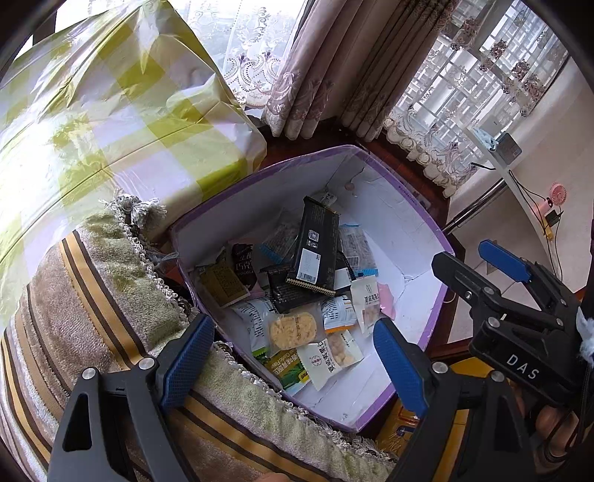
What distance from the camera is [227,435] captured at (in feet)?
0.237

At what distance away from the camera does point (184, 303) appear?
4.86 inches

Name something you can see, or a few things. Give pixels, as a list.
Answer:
- cushion (73, 296)

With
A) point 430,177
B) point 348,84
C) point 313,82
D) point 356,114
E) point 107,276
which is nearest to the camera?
point 107,276

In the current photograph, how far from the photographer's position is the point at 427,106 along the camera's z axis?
1.122 m

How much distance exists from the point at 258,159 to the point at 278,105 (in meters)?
0.930

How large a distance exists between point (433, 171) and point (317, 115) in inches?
38.53

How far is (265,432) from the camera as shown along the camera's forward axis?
0.083 meters

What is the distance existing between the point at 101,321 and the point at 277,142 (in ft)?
4.191

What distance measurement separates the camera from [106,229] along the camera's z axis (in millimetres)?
104

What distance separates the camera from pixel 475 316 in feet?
0.293

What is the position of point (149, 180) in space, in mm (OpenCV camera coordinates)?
(-120, -64, 157)

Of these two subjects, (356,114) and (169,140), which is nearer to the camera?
(169,140)

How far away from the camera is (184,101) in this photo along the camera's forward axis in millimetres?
190

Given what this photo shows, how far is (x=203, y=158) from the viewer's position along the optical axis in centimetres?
18.5

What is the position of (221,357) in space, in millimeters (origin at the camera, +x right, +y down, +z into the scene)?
(-37, 52, 106)

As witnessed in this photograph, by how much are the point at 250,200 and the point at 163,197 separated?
0.380 ft

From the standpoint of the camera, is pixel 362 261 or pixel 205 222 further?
pixel 362 261
